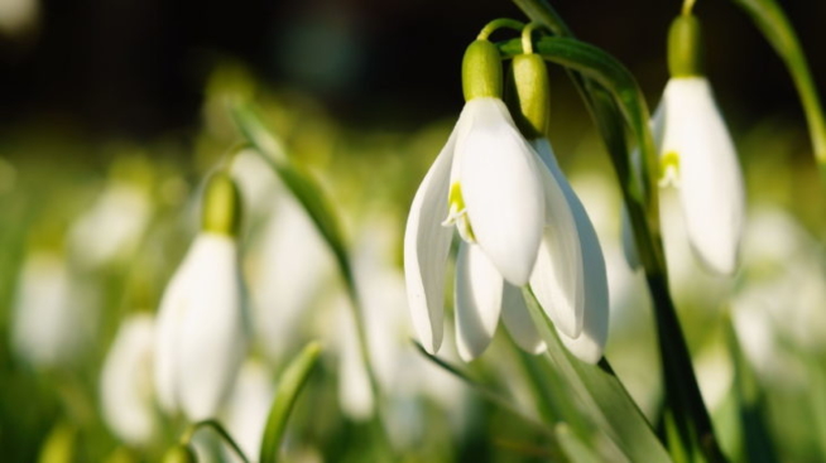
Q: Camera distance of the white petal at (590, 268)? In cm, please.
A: Around 17.6 cm
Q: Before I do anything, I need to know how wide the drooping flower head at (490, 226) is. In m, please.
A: Around 0.016 m
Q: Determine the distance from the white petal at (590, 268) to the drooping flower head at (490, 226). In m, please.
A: Around 0.014 m
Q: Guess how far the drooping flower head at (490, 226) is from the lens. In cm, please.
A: Around 16.7 cm
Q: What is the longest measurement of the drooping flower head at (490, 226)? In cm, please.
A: Around 2.9 cm
